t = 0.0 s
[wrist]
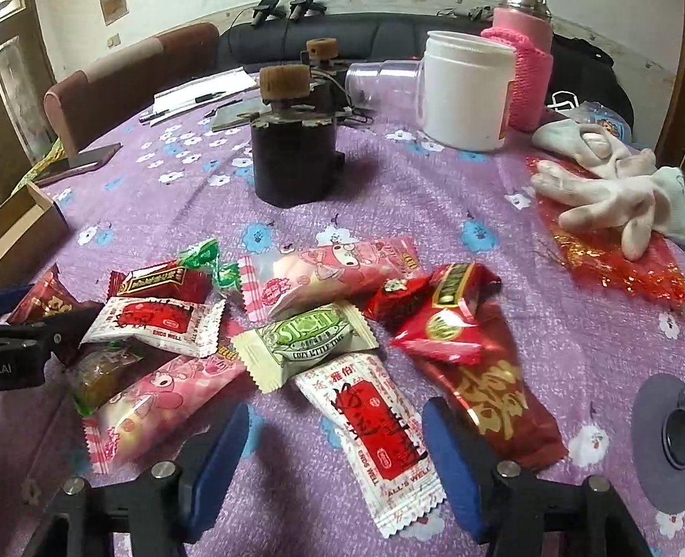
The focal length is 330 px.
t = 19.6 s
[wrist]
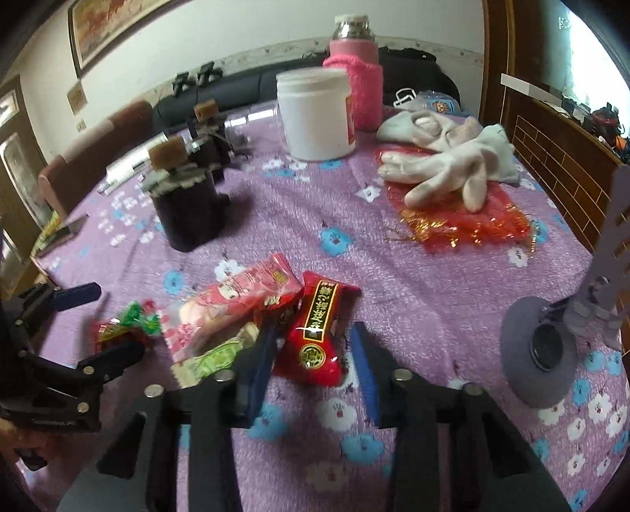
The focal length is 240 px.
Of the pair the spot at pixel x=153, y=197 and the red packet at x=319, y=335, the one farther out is the spot at pixel x=153, y=197.
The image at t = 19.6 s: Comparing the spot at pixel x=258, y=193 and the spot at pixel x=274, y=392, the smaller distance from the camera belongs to the spot at pixel x=274, y=392.
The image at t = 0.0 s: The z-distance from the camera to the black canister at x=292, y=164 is 19.9 centimeters.
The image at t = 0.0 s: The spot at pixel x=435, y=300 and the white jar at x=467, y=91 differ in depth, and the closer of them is the spot at pixel x=435, y=300.
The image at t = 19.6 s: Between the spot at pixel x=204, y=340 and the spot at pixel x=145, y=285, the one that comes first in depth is the spot at pixel x=204, y=340.
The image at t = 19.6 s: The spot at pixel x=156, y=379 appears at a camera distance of 12.3 centimeters.
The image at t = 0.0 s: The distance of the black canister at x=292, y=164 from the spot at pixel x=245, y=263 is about 7.9 centimeters.
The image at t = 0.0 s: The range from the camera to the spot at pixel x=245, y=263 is 15.7 centimeters.
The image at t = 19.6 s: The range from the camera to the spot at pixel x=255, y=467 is 8.9 centimeters.
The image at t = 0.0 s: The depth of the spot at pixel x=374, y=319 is 14.3 centimeters.
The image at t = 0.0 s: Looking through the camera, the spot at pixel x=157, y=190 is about 25.8 centimeters away.
